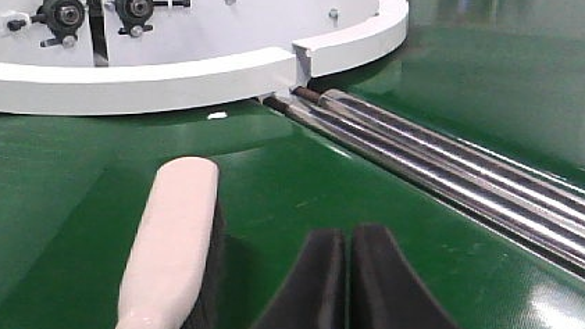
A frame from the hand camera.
sideways move needed to align with the broom located at (154, 296)?
Answer:
left 8.1 centimetres
What's the approach distance from the fingertips to the broom located at (154, 296)?
Answer:
14.9 centimetres
For the tool to point directly at the broom located at (154, 296), does it move up or down in the camera picture?
Answer:
down
